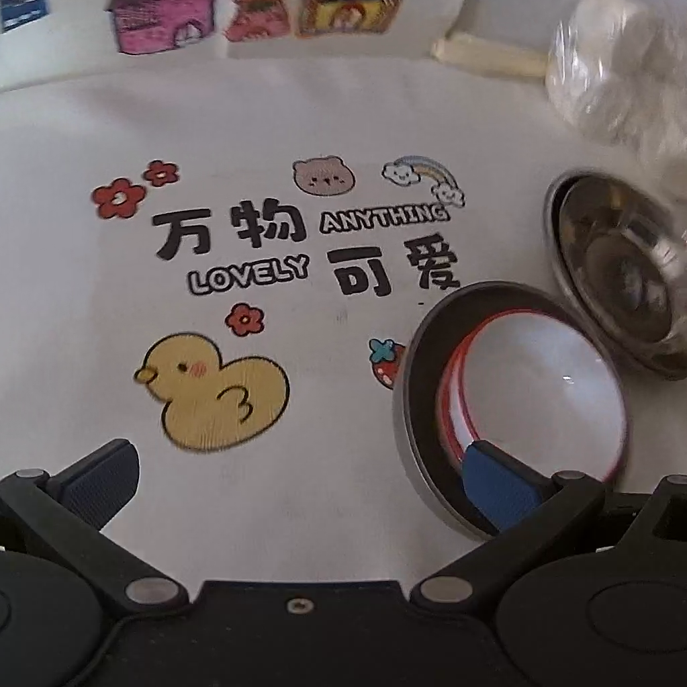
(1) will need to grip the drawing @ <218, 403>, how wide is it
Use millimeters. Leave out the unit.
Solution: 46
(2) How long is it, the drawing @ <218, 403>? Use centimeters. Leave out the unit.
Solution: 7.1
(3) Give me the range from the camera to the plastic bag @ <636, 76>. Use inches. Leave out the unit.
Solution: 12.8
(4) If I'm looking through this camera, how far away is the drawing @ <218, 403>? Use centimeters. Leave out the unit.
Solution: 23.4
